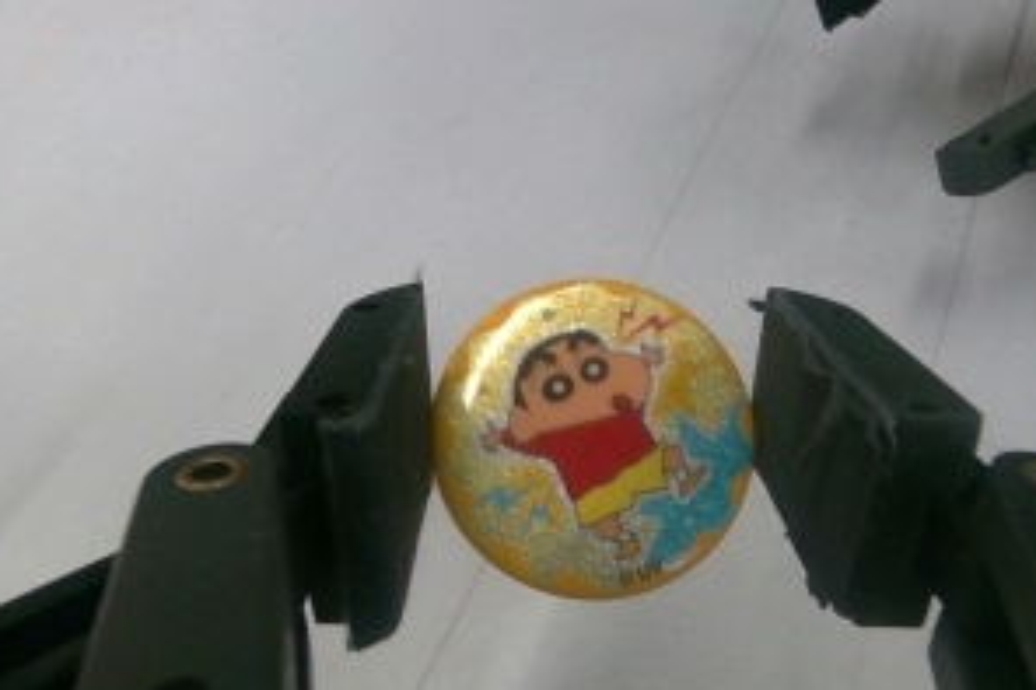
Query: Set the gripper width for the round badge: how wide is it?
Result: 0.04 m
